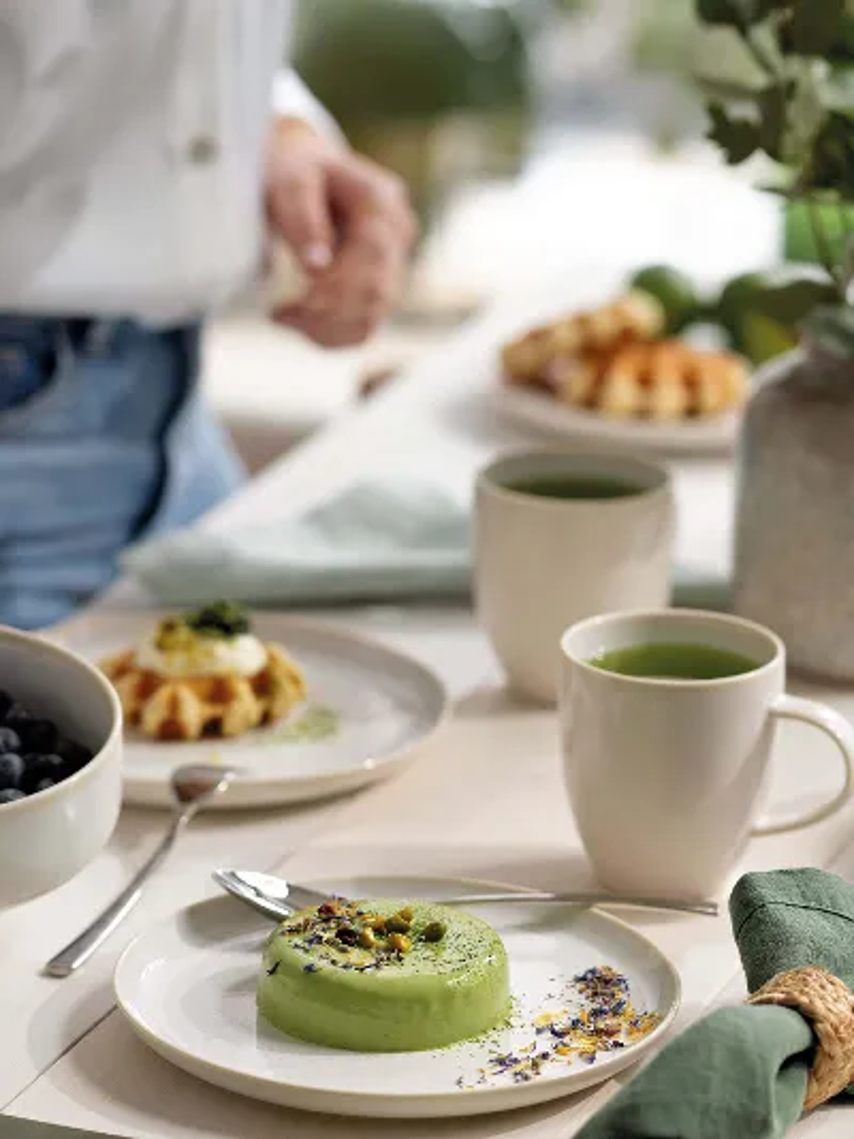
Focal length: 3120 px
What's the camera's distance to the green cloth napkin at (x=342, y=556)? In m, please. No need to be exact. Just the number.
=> 1.56
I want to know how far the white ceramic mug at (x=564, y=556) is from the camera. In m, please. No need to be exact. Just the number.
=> 1.39
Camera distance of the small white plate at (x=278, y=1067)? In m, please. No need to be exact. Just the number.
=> 1.07
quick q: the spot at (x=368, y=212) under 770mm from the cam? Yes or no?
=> no
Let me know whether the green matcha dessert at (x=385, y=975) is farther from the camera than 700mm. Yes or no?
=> yes
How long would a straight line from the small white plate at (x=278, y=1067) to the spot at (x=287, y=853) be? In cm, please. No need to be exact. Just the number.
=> 19
